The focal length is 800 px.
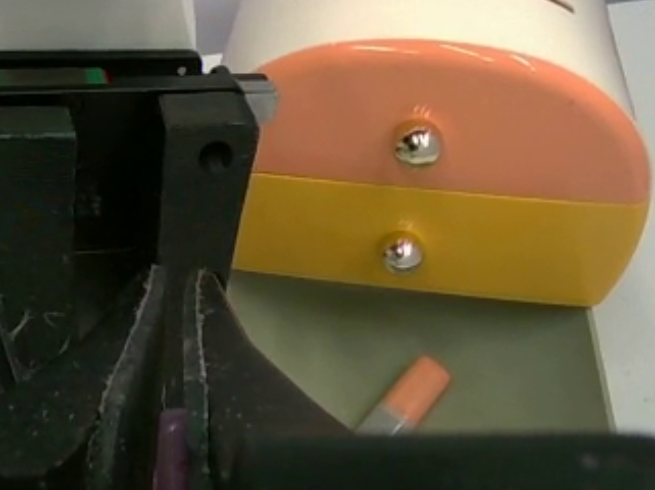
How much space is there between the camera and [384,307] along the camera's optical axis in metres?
0.52

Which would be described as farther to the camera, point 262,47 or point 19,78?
point 262,47

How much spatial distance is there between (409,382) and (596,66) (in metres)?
0.21

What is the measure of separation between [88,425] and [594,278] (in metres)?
0.39

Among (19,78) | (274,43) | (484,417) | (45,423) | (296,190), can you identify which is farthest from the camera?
(484,417)

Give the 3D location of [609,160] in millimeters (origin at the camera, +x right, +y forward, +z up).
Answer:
(123, 374, 38)

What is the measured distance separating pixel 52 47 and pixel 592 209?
29.5 cm

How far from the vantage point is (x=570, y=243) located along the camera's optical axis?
0.41m

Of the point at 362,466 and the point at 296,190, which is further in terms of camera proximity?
the point at 296,190

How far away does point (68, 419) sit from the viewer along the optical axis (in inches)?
3.16

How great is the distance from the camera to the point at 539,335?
0.48 m

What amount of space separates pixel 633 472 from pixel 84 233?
162 millimetres

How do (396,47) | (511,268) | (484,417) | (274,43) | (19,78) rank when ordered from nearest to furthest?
(19,78), (396,47), (274,43), (511,268), (484,417)

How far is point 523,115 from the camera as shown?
358mm

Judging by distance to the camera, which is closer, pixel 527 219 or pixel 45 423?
pixel 45 423

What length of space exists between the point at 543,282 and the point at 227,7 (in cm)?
44.3

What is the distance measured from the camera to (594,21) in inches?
15.69

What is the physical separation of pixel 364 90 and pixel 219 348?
10.39 inches

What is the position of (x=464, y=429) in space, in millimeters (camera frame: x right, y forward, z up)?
(78, 488, -107)

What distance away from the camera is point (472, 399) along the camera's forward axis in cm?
49.6

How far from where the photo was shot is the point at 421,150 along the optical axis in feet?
1.19

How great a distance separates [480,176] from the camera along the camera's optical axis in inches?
15.14

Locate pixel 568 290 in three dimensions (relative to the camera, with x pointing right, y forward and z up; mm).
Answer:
(124, 442, -23)
